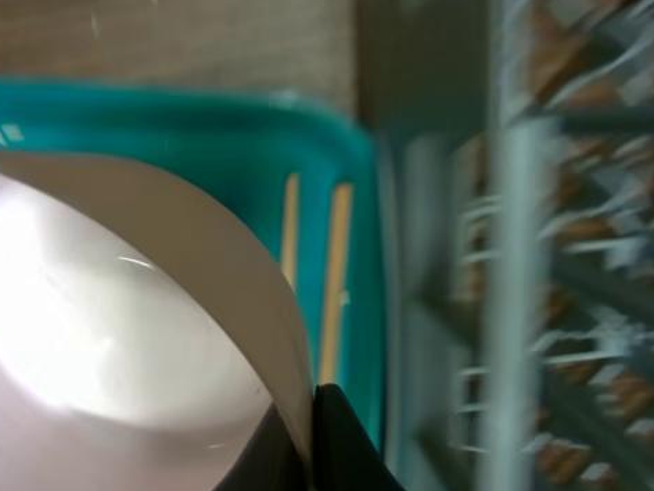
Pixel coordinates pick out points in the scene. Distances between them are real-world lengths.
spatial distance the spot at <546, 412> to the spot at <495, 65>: 0.164 meters
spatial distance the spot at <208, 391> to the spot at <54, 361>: 0.043 meters
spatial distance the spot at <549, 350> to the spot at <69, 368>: 0.201 meters
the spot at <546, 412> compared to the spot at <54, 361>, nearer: the spot at <54, 361>
